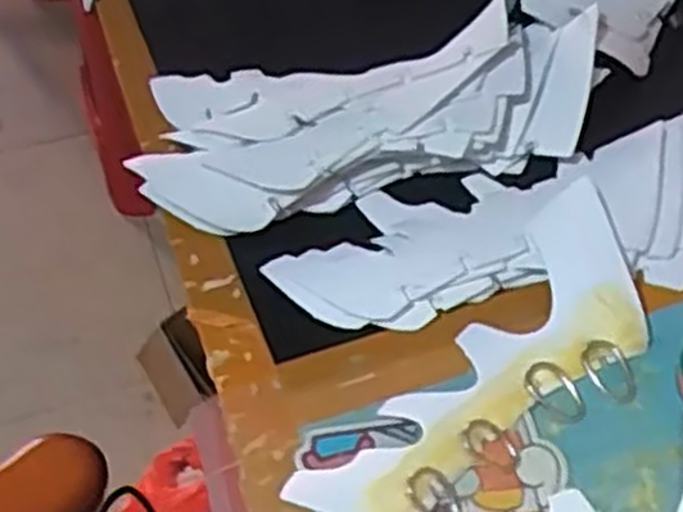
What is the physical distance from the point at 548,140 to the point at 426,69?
0.086 m

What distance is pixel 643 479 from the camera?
0.431m

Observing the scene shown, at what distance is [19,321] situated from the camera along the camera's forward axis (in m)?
1.435

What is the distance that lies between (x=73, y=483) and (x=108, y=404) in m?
0.866

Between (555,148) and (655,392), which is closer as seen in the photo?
(655,392)

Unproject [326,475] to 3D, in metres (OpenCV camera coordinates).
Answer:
(-0.007, 0.101, 0.435)

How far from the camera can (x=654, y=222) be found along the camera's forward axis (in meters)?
0.526

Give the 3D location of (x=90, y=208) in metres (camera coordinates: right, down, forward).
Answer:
(-0.425, -0.079, 1.623)

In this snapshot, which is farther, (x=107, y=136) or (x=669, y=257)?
(x=107, y=136)

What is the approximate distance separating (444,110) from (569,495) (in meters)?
0.237

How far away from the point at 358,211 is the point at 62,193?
48.19 inches

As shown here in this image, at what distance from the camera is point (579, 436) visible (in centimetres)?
45.1

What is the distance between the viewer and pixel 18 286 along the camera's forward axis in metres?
1.475

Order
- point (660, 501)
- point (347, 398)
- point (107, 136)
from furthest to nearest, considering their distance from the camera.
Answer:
point (107, 136) → point (347, 398) → point (660, 501)

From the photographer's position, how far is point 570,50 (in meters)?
0.591

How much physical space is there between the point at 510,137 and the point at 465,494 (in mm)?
230

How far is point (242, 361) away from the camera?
489 millimetres

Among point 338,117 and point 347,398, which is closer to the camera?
point 347,398

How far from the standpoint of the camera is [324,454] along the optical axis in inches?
17.58

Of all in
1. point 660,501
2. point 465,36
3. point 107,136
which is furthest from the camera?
point 107,136

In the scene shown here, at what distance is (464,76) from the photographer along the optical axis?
0.576m

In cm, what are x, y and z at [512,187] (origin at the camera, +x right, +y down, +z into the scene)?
(10.0, -3.9, 56.5)

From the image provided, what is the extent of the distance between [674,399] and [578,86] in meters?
0.206
